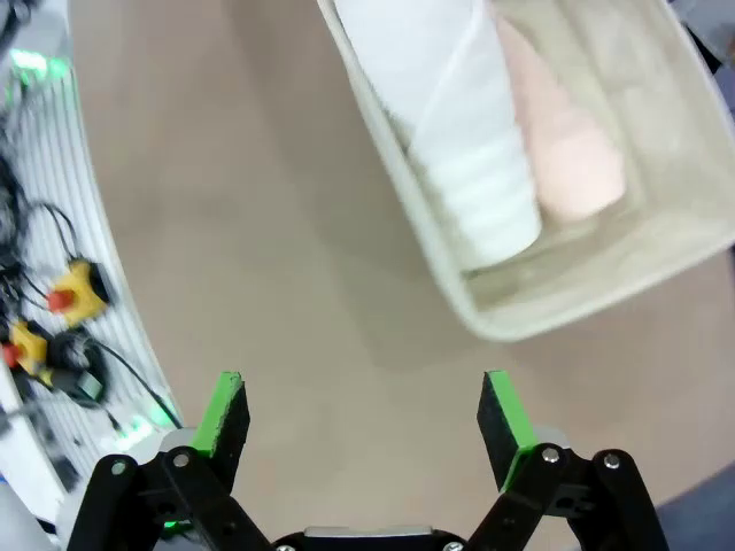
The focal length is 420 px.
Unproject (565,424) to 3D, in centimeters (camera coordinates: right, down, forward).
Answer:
(18.3, 13.1, 34.0)

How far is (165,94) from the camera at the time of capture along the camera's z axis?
0.368 m

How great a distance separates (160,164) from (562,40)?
408 mm

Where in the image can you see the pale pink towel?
(564,148)

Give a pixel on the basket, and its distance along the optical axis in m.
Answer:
(598, 277), 0.244 m

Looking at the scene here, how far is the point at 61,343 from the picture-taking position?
598 mm

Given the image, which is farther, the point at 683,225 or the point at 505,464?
the point at 683,225

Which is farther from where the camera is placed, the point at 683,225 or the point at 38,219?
the point at 38,219

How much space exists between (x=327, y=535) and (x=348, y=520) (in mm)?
377

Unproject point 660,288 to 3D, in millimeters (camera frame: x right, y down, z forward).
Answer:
(266, 5, 311)

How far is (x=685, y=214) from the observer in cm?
25.0

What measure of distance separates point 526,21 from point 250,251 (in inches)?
13.11

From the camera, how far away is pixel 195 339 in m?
0.396

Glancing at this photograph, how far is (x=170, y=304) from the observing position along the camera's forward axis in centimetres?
39.7

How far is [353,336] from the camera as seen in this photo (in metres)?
0.366

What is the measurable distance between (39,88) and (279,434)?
779mm

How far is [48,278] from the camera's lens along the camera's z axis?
23.79 inches

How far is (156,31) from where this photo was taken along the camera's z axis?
14.17 inches

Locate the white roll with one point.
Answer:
(461, 139)

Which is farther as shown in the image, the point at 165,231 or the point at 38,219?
the point at 38,219
